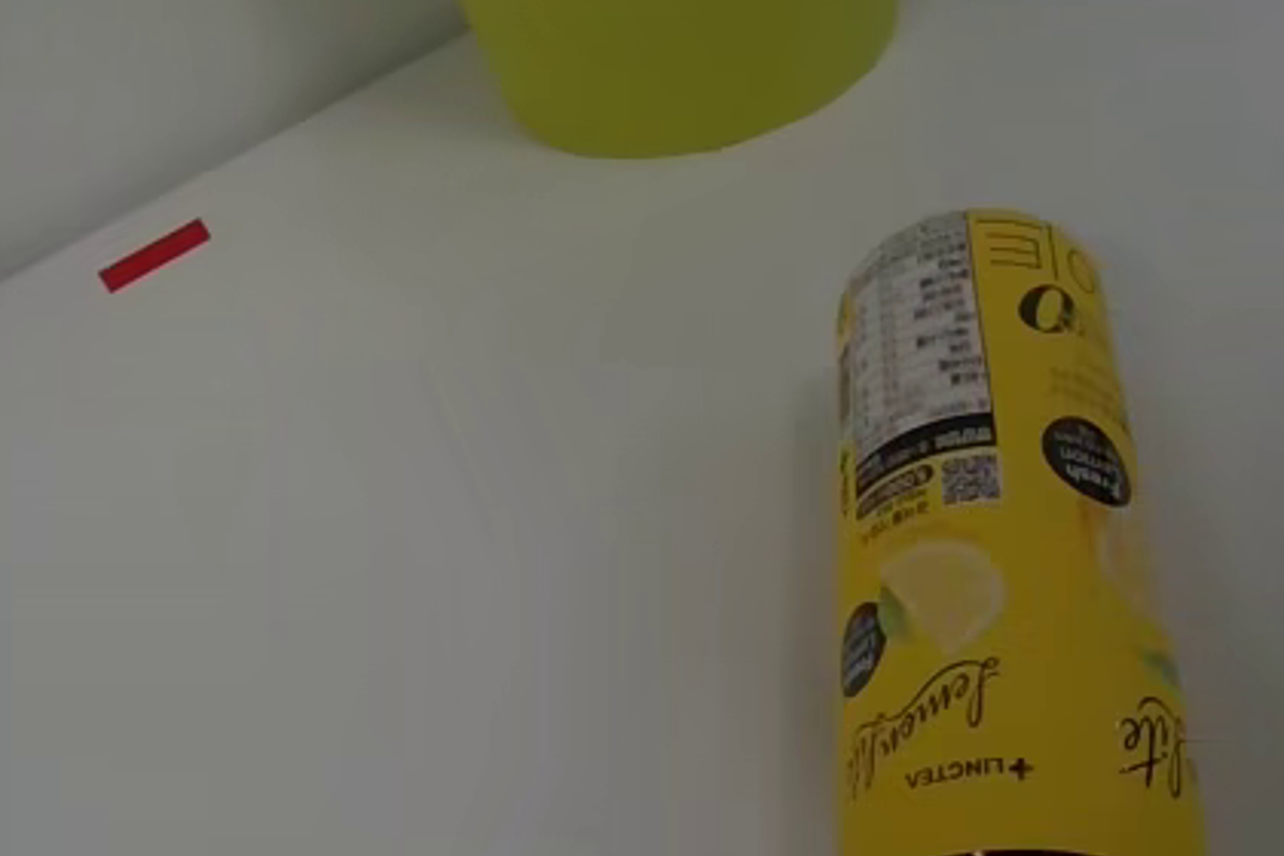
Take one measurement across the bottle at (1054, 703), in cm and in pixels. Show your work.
Real span ~ 6.0 cm
Edge pixels: (840, 706), (1182, 702)
Span in pixels = sqrt((1182 - 840)**2 + (706 - 702)**2) = 342 px
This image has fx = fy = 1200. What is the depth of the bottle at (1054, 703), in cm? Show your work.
Depth = focal length * real span / span in pixels = 1200 * 6.0 / 342 = 21.1 cm
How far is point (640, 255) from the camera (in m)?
0.402
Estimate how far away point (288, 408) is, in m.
0.401
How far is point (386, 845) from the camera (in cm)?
28.5
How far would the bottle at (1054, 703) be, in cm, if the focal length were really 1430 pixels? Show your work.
Depth = focal length * real span / span in pixels = 1430 * 6.0 / 342 = 25.1 cm
